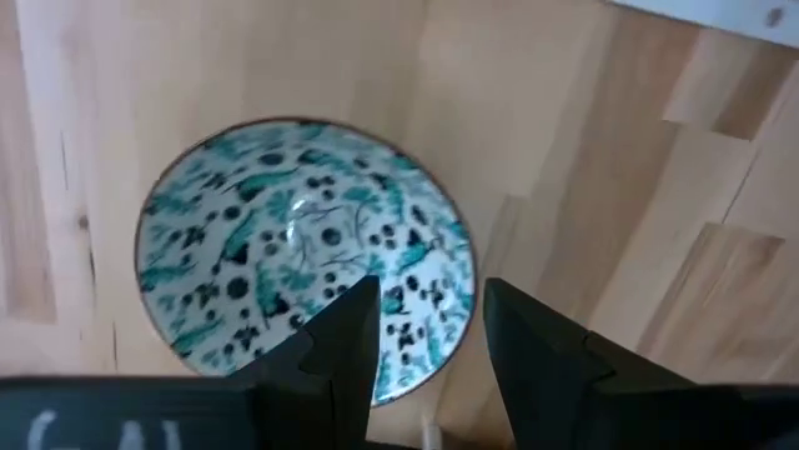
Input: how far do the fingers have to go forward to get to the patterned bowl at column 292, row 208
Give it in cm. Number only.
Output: 7.2
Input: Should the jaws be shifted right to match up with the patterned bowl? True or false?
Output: false
